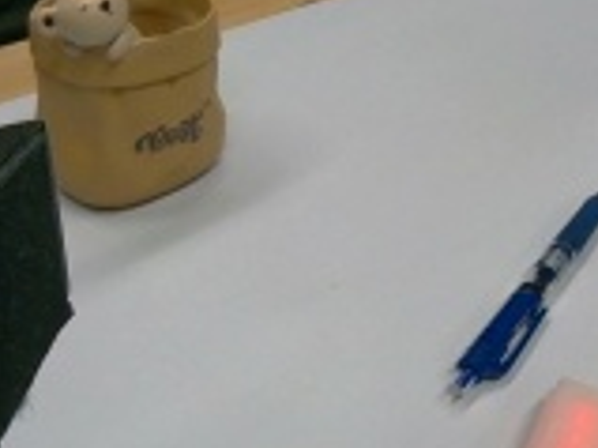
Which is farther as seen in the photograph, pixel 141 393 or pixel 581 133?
pixel 581 133

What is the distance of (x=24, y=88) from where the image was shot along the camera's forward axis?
1.566 ft

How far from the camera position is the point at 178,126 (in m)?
0.348

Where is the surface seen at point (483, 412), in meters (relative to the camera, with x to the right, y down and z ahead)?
(0.063, 0.064, 0.279)

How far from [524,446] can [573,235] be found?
114mm

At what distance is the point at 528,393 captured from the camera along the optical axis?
287 millimetres

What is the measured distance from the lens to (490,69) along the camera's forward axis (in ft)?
1.560

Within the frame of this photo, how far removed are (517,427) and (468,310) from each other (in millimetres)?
56

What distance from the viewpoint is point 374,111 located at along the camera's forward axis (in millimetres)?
436

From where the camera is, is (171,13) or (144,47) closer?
(144,47)

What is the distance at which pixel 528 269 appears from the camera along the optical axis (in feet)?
1.109

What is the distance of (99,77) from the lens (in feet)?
1.047

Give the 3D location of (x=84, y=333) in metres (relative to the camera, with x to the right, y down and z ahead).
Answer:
(-0.078, 0.040, 0.302)

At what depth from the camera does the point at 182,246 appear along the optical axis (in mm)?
344

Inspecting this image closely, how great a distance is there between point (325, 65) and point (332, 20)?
6.3 cm

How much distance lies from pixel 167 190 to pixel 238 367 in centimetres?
10.5

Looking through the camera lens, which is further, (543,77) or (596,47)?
(596,47)

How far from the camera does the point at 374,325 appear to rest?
310 millimetres

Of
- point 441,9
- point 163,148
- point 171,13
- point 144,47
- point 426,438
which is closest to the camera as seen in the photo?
point 426,438

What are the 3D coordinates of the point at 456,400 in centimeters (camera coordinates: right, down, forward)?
(5.5, 6.1, 28.3)

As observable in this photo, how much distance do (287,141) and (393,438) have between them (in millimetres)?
182

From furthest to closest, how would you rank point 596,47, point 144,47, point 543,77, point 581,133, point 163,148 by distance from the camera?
point 596,47 > point 543,77 > point 581,133 > point 163,148 > point 144,47
